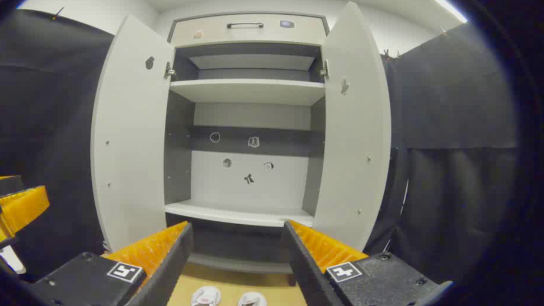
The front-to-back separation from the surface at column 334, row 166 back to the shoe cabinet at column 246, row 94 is 6.8 inches.
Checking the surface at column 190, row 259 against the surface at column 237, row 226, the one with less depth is the surface at column 190, row 259.
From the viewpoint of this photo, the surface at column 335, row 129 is 17.5 inches away.
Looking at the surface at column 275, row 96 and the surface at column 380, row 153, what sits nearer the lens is the surface at column 380, row 153.
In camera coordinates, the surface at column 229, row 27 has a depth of 18.2 inches.
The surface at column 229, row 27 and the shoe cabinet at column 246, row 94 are 10.6 inches apart.
